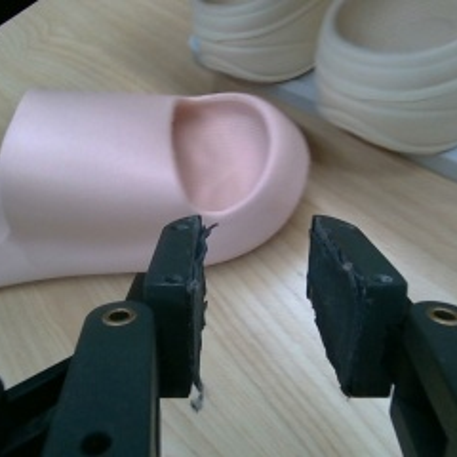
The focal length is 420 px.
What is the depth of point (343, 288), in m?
0.082
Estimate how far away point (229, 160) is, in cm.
20.9
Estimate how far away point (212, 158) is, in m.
0.211
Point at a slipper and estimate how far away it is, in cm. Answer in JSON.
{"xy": [113, 164], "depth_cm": 18.2}
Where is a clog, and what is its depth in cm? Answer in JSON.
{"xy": [254, 39], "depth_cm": 22.9}
